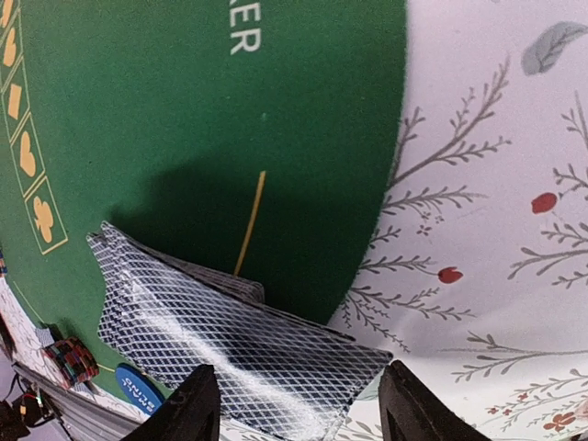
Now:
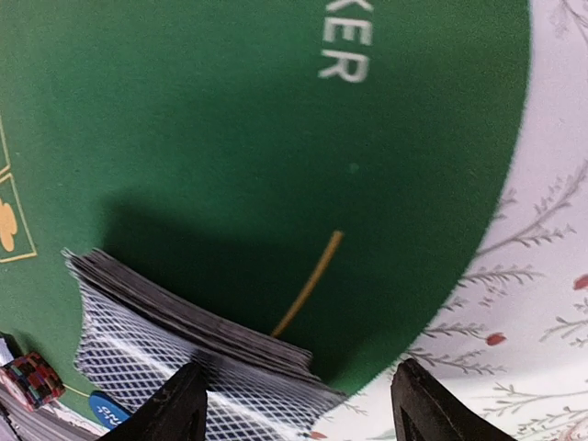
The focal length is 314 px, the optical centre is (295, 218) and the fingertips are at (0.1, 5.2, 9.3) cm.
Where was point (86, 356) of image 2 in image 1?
[108, 320]
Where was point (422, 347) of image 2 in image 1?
[369, 285]
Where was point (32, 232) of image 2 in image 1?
[64, 221]
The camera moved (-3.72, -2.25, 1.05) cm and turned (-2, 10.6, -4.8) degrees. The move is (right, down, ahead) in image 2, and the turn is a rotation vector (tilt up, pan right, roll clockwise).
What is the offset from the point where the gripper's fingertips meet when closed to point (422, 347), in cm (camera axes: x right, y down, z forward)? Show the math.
Same point in image 1: (369, 285)
Lens distortion: too large to triangulate
Depth ≈ 8.9 cm
Right of the camera ≈ 4.1 cm
Down from the camera ≈ 4.1 cm
Offset = (right, down, depth) - fingertips = (4.1, 4.1, 8.9) - (0.1, 5.2, 9.3) = (4.0, -1.1, -0.4) cm
Would closing now pinch that exact spot? maybe
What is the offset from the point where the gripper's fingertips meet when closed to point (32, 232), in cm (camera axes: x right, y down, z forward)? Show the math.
Same point in image 1: (64, 221)
Lens distortion: noticeable, but triangulation still works here
With the camera's turn undone = (64, 221) rotated by (2, -10.6, 4.8) degrees = (-40, 184)
Parallax in x = -40 - 32 = -72 px
Pixels from centre = -40 - 295 = -335 px
Depth = (focal length * move right - pixels from centre * move ahead) / parallax = (314 * (-3.72) - (-335) * 1.05) / (-72) = (-1168.08 - (-351.75)) / (-72) = -816.33 / (-72) = 11.3 cm
Right of the camera ≈ -12.6 cm
Down from the camera ≈ 0.7 cm
Offset = (right, down, depth) - fingertips = (-12.6, 0.7, 11.3) - (0.1, 5.2, 9.3) = (-12.7, -4.5, 2.0) cm
Would closing now pinch that exact spot? no
